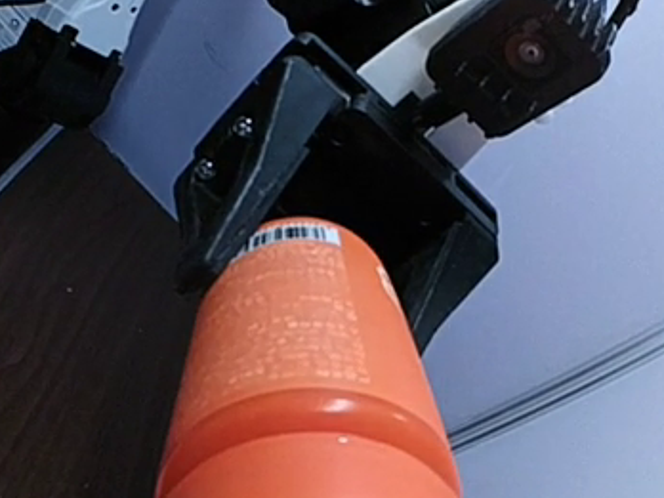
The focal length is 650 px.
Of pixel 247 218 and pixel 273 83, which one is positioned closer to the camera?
pixel 247 218

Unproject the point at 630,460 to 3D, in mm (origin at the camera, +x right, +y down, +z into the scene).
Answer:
(400, 280, 770)

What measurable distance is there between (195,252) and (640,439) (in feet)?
2.670

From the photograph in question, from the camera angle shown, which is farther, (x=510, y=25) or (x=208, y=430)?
(x=510, y=25)

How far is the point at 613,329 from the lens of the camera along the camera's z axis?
2.858 feet

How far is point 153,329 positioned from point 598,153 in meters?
0.538

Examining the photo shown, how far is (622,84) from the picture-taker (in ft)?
2.204

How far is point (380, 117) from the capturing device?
0.678 feet

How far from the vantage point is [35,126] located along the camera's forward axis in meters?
0.503

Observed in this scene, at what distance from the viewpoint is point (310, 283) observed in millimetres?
129

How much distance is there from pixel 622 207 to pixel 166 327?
0.563 meters

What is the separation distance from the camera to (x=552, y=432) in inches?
35.13

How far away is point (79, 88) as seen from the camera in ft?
1.489

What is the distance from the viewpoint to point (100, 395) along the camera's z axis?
50.1cm

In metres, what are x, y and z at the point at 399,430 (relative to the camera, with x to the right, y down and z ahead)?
(0.010, 0.026, 0.091)

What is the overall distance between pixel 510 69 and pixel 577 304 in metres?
0.743

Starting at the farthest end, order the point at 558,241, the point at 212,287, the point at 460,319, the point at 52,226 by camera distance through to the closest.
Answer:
1. the point at 460,319
2. the point at 558,241
3. the point at 52,226
4. the point at 212,287

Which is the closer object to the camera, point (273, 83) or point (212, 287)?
point (212, 287)

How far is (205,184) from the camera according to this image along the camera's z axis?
20.3 cm

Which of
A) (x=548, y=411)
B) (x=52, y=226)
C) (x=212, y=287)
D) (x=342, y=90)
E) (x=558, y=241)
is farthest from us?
(x=548, y=411)

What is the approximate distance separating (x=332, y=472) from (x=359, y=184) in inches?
5.78

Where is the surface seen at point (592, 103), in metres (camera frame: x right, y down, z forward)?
(0.298, -0.164, 0.687)

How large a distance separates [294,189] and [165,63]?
0.509 meters
